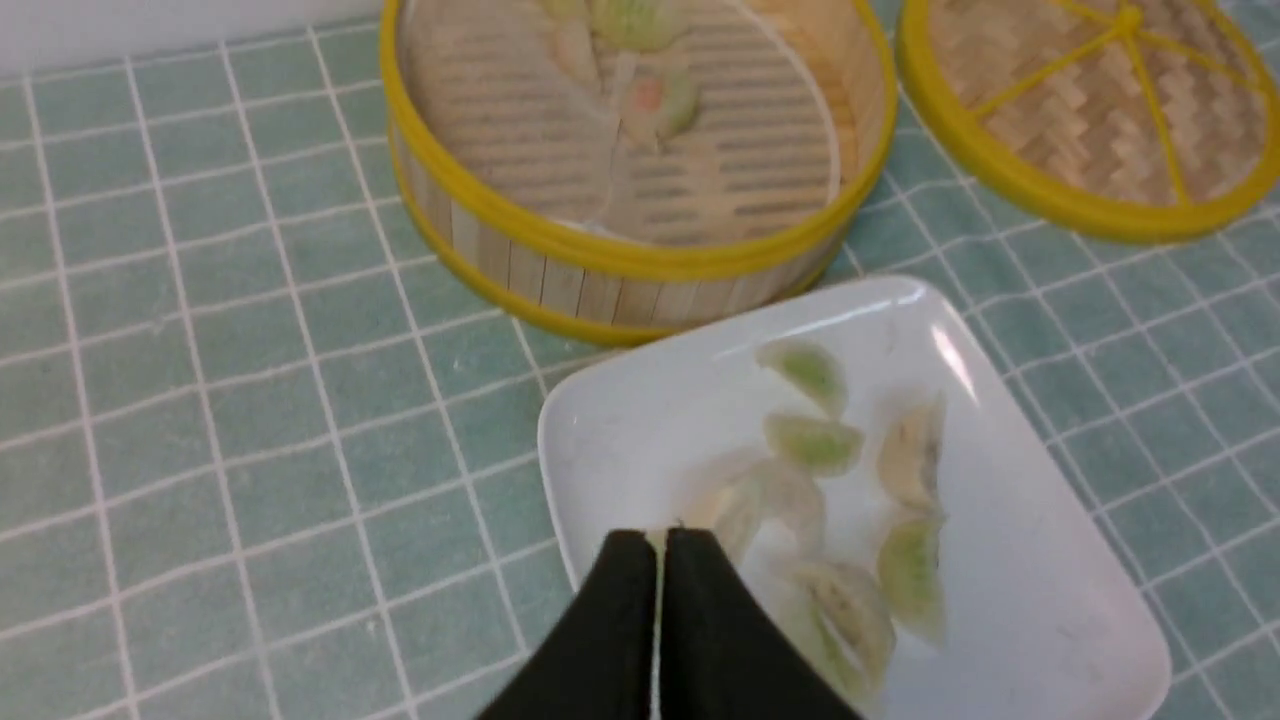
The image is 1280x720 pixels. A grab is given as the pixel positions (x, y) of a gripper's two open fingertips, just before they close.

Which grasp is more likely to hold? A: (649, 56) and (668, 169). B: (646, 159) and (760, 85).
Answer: A

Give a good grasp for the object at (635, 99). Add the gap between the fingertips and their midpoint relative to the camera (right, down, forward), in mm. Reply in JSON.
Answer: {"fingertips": [[609, 91], [707, 132]], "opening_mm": 56, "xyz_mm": [8, -138, 479]}

